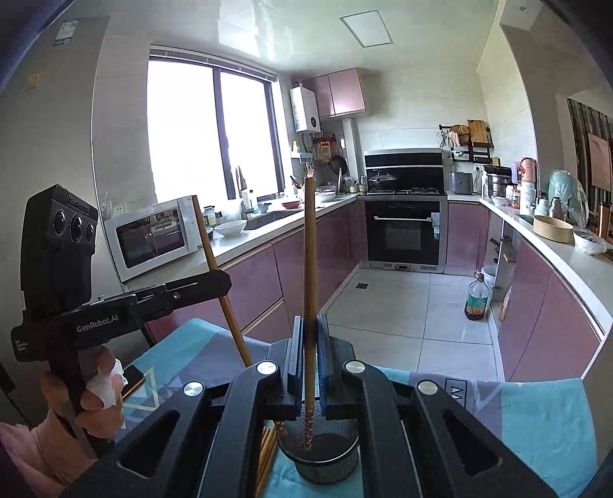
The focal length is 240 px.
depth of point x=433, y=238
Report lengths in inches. around 78.9 in
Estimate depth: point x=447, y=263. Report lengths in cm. around 201.9 cm
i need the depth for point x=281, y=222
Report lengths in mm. around 1299 mm
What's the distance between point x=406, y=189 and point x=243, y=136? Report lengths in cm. around 170.0 cm
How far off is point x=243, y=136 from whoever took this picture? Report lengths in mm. around 1813 mm
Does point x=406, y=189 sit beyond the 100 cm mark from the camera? yes
